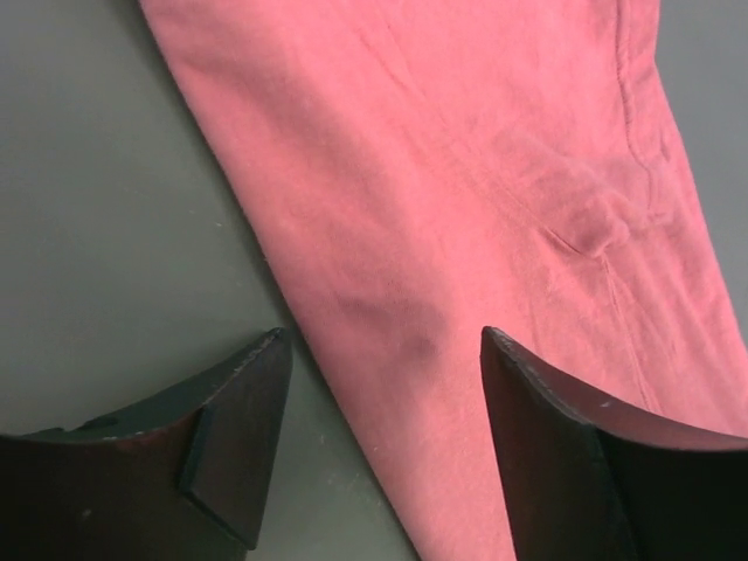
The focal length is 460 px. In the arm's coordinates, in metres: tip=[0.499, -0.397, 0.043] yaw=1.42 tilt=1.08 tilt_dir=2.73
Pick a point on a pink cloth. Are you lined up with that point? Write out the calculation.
Pink cloth: pixel (448, 168)
Going straight down, the gripper lands at: (381, 340)
Offset right in the picture ~ 0.034 m
Offset up in the picture ~ 0.069 m
Picture right, in the arm's axes = (cos(yaw), sin(yaw)) = (cos(1.42), sin(1.42)) = (0.150, 0.989)
Picture up, in the arm's axes = (-sin(yaw), cos(yaw)) = (-0.989, 0.150)
Move = offset right * picture right + offset up * picture up = 0.034 * (0.150, 0.989) + 0.069 * (-0.989, 0.150) = (-0.063, 0.044) m
New position = tip + move = (0.499, -0.397) + (-0.063, 0.044) = (0.436, -0.353) m
Distance to move = sqrt((-0.063)**2 + 0.044**2) = 0.077 m
Lined up (within 0.02 m)? 0.077 >= 0.02, so no
